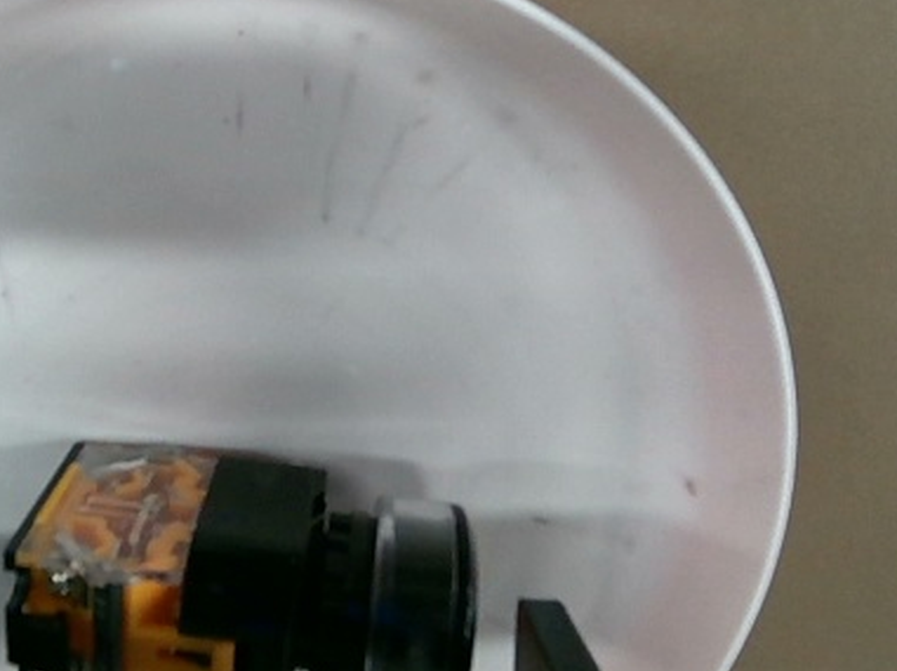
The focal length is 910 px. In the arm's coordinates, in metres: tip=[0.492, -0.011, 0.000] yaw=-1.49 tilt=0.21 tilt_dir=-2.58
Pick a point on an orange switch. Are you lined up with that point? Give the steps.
Orange switch: at (220, 603)
Going straight down, the gripper lands at: (255, 604)
Gap right in the image ~ -0.006 m
Gap up in the image ~ 0.027 m
Image right, in the arm's axes = (cos(yaw), sin(yaw)) = (cos(-1.49), sin(-1.49)) = (0.081, -0.997)
Image up, in the arm's axes = (-sin(yaw), cos(yaw)) = (0.997, 0.081)
Move = gap right * image right + gap up * image up = -0.006 * (0.081, -0.997) + 0.027 * (0.997, 0.081) = (0.026, 0.008) m
Goal = tip + move = (0.492, -0.011) + (0.026, 0.008) = (0.518, -0.003) m
Length of the move = sqrt(0.026**2 + 0.008**2) = 0.027 m
Lined up (within 0.02 m)? 0.027 >= 0.02, so no
